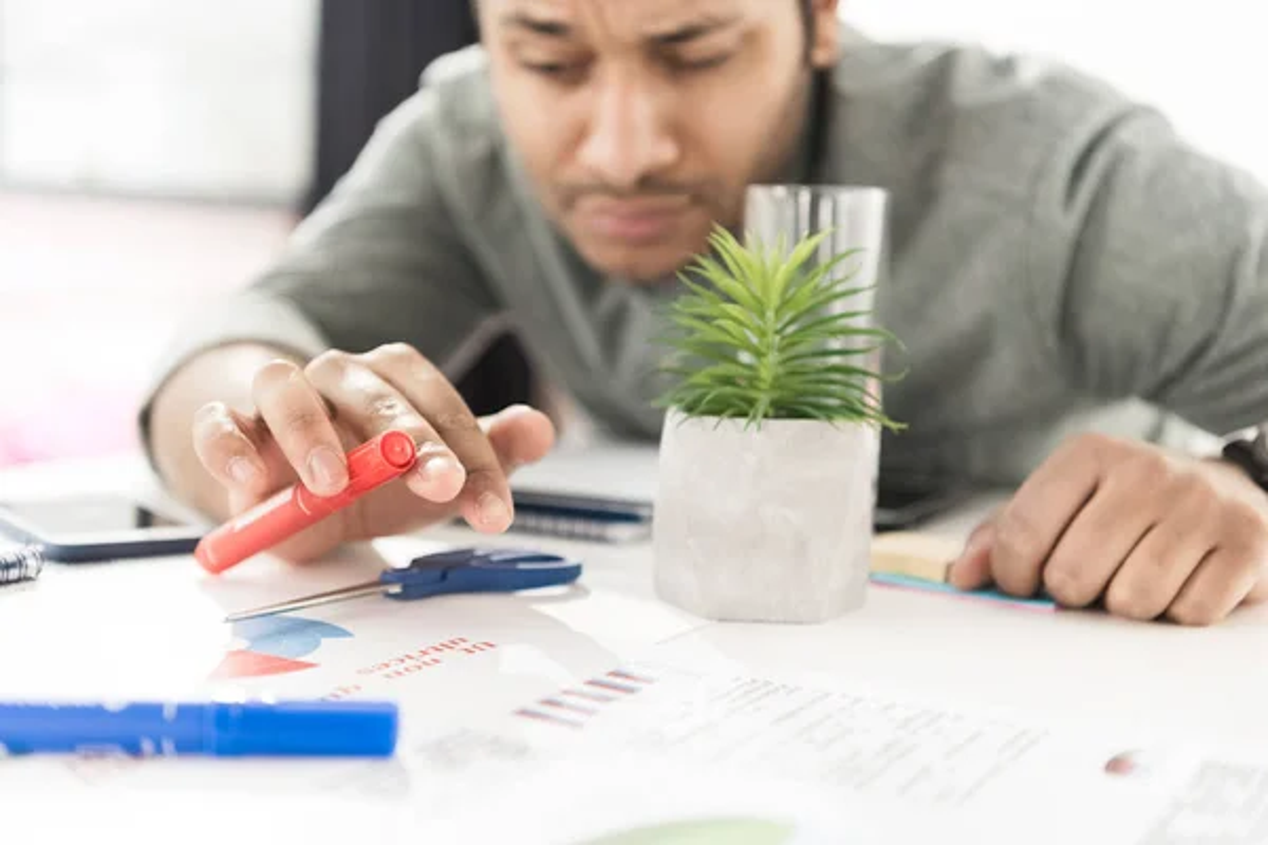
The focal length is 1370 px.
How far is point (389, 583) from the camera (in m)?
0.68
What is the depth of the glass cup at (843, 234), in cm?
81.4
